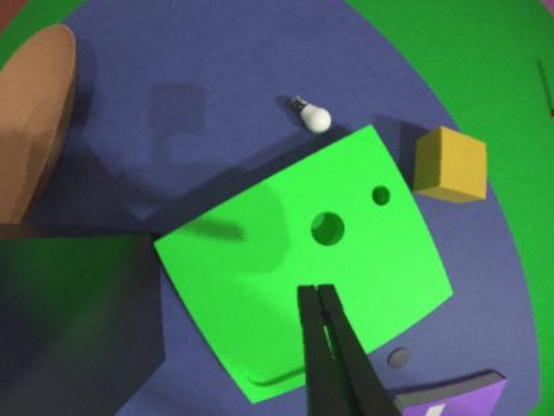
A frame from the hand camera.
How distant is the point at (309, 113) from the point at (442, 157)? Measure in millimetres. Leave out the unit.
105
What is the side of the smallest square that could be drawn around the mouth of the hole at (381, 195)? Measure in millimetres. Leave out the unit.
14
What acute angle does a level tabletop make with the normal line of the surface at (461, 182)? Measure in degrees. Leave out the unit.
89
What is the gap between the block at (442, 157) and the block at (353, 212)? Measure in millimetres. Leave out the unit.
18
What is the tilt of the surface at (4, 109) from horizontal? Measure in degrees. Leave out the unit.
41
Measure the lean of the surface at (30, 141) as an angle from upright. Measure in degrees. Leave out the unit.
90
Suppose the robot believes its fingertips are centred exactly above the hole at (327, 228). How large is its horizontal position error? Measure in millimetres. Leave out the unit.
32
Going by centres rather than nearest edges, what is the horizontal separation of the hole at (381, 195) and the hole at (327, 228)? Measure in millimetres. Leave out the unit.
44
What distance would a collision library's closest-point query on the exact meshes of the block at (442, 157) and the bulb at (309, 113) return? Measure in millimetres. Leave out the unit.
81
